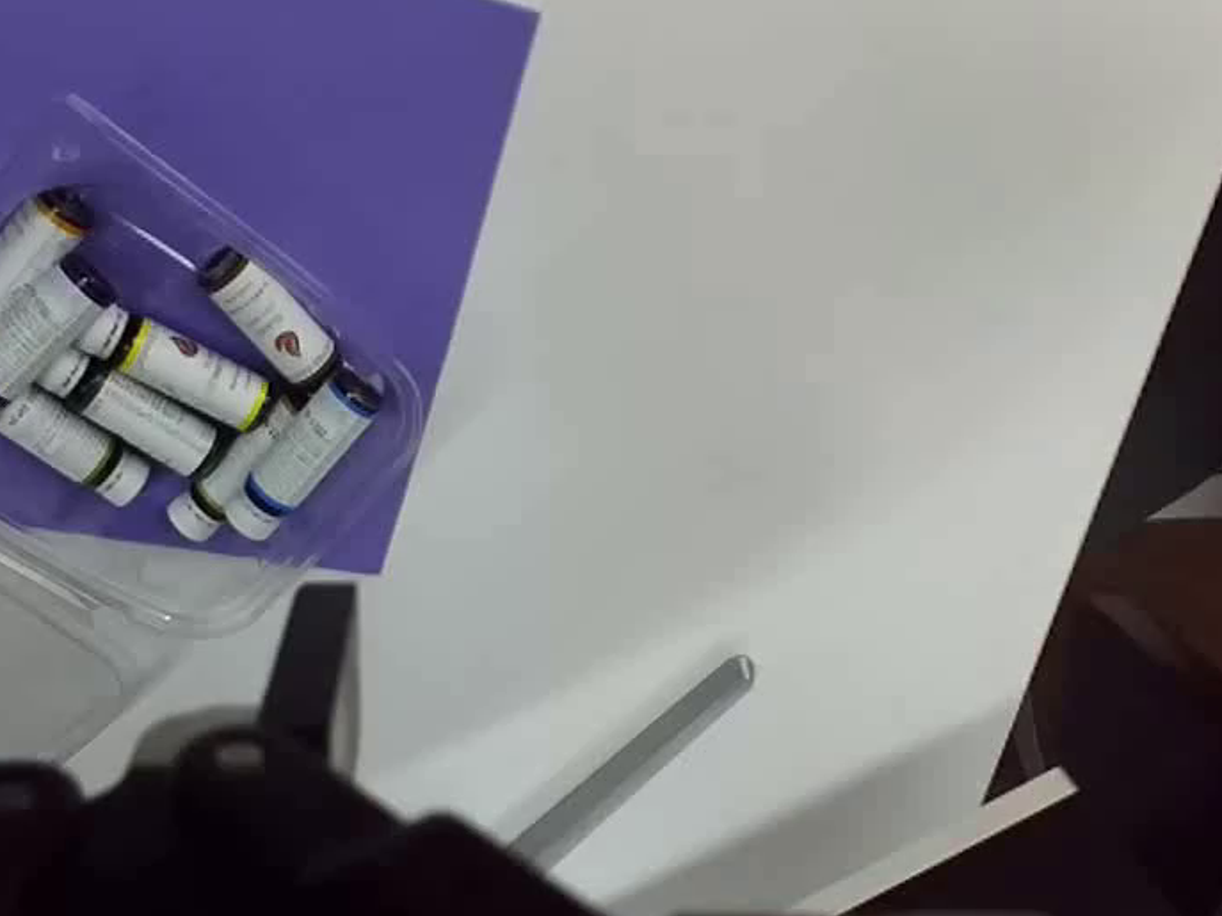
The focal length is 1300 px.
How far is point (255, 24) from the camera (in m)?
0.474
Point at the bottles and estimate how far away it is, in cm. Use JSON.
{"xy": [184, 374], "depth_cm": 51.1}
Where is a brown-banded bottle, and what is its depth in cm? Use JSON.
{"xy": [269, 317], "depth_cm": 50.5}
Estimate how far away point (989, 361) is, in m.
0.607
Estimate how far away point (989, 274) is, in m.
0.583
